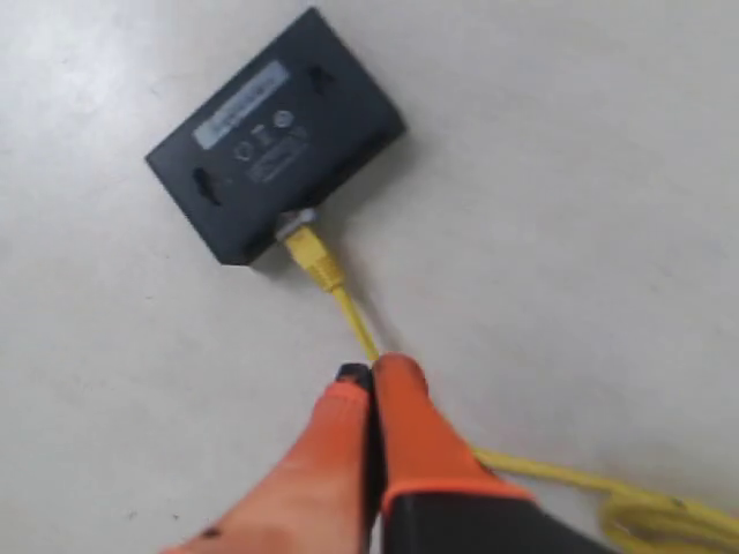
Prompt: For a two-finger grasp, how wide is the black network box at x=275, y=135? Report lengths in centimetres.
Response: Roughly 5.5 centimetres.

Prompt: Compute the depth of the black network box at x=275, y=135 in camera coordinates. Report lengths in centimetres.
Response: Looks like 20.3 centimetres.

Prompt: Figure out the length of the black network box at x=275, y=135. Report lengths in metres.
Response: Maybe 0.084 metres.

